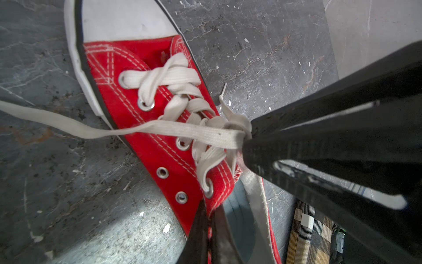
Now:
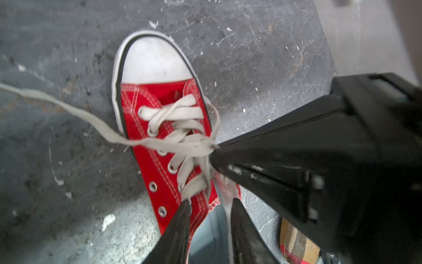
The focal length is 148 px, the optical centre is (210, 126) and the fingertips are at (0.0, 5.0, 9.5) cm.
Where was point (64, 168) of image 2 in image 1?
[45, 218]
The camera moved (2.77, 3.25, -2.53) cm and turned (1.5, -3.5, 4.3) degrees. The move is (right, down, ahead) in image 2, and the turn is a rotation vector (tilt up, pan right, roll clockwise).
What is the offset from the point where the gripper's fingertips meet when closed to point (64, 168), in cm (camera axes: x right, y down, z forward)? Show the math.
In image 1: (45, 218)
Lens distortion: small
Without the rotation = (45, 218) rotated by (-1.5, 3.5, -4.3) degrees = (68, 229)
Disparity in y = 229 - 168 = 61 px
Pixels from centre = 229 - 126 = 103 px
Depth = (focal length · move down - pixels from centre · move ahead) / disparity = (148 · 3.25 - 103 · (-2.53)) / 61 = (481 - (-260.59)) / 61 = 741.59 / 61 = 12.2 cm
Right of the camera ≈ -12.1 cm
Down from the camera ≈ 3.3 cm
Offset = (right, down, depth) - fingertips = (-12.1, 3.3, 12.2) - (0.0, 5.0, 9.5) = (-12.1, -1.7, 2.7) cm
Would the fingertips close on that exact spot? no
